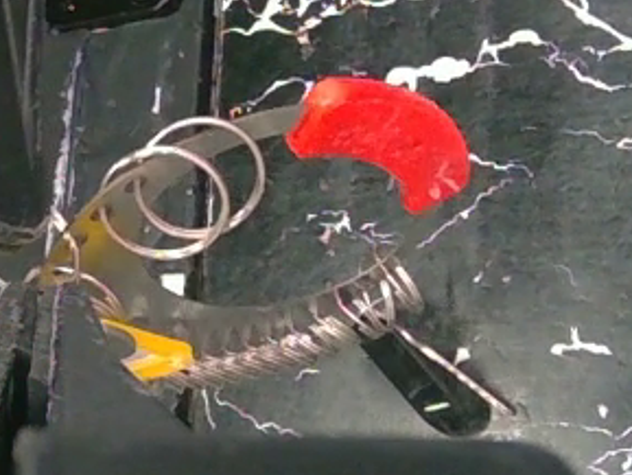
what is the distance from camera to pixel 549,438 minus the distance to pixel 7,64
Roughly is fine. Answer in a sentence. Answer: From the viewpoint, pixel 549,438 is farther than pixel 7,64 by approximately 0.15 m.
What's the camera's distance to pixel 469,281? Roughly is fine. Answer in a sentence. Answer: From the viewpoint of this photo, pixel 469,281 is 0.33 m away.
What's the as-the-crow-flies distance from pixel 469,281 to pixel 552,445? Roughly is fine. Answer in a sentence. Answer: The actual distance between pixel 469,281 and pixel 552,445 is close to 0.06 m.
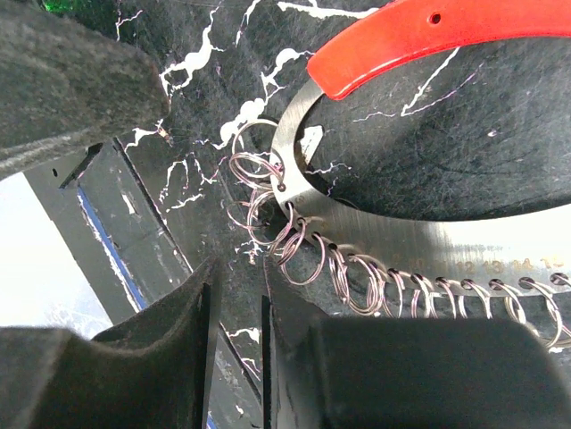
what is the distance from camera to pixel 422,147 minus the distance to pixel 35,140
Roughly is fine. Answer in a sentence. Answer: From the viewpoint, pixel 422,147 is farther than pixel 35,140 by approximately 0.07 m.
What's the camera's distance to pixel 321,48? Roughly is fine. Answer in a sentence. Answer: From the viewpoint of this photo, pixel 321,48 is 0.13 m away.
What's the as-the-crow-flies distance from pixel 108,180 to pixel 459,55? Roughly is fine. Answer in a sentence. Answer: The actual distance between pixel 108,180 and pixel 459,55 is close to 0.20 m.
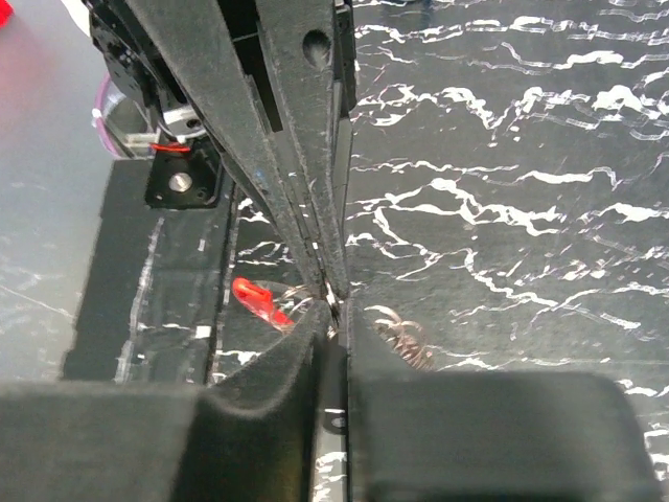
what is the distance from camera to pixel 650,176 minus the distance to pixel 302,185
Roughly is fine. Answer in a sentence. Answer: From the viewpoint, pixel 650,176 is farther than pixel 302,185 by approximately 0.24 m.
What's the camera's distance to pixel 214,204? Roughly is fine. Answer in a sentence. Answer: From the viewpoint of this photo, pixel 214,204 is 0.42 m away.
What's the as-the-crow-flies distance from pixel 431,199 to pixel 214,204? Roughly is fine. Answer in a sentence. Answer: The actual distance between pixel 431,199 and pixel 214,204 is close to 0.20 m.
